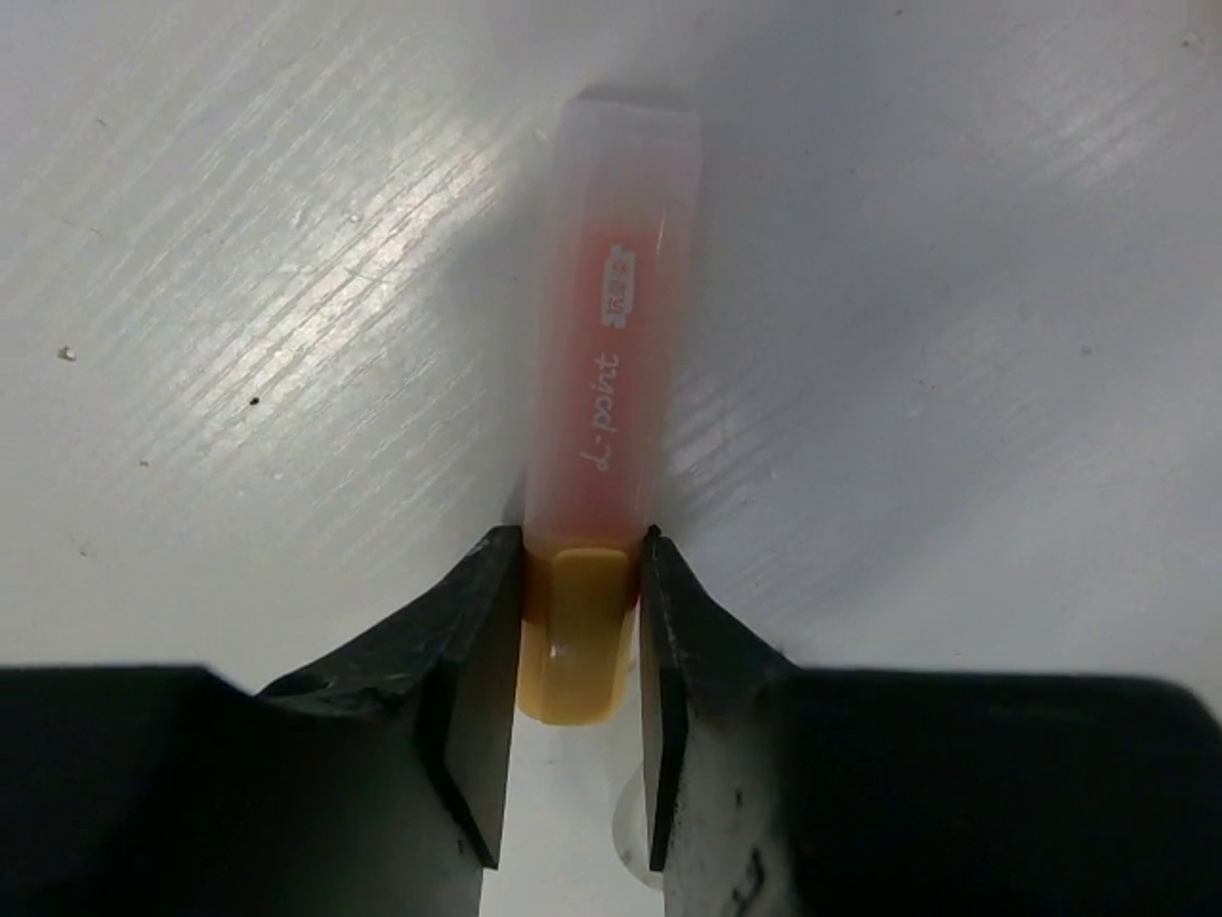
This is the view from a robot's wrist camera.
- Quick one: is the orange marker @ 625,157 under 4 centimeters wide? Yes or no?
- Yes.
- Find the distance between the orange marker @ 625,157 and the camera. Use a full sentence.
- From the lens, the orange marker @ 625,157 is about 117 millimeters away.
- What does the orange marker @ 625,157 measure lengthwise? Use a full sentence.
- The physical length of the orange marker @ 625,157 comes to roughly 111 millimeters.
